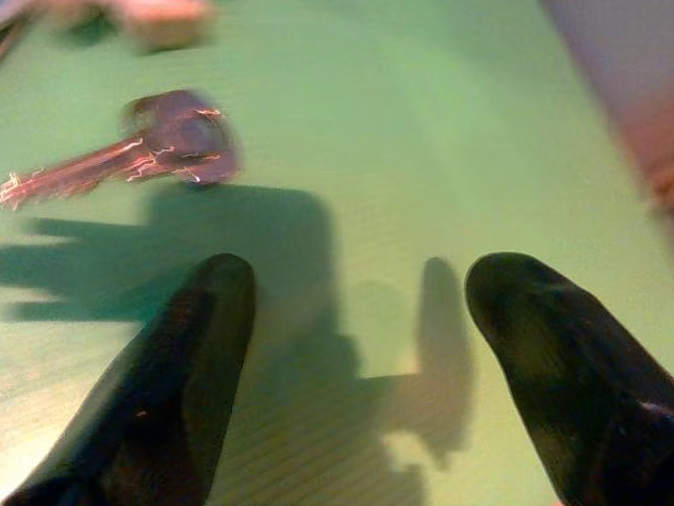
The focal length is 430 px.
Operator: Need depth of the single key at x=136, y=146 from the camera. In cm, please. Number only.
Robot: 11
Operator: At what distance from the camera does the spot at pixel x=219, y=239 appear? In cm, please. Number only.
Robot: 11
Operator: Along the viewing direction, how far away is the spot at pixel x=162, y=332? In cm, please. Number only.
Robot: 7
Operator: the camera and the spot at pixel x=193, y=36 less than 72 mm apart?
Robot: Nope.
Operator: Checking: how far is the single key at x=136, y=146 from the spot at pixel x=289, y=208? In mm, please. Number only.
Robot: 43
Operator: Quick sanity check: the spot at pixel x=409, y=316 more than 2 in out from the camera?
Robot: Yep.
